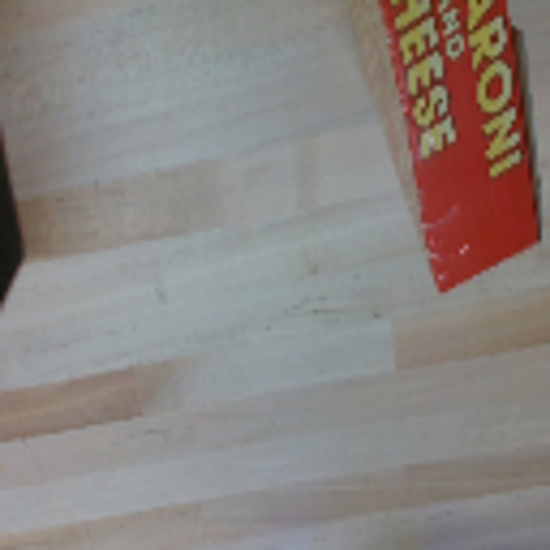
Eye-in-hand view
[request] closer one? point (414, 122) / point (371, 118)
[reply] Point (414, 122)
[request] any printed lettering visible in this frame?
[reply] Yes, there's large lettering on the box at the upper right.
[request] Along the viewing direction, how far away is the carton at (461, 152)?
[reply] About 168 mm
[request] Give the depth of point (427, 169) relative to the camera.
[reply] About 170 mm
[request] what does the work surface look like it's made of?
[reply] Light wood strips
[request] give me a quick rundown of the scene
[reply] A red macaroni and cheese box sits at the upper right, cut off by the top of the frame. The rest is mostly bare light wood surface, with a bit of something dark at the left edge.
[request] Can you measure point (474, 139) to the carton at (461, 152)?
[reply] About 5 mm
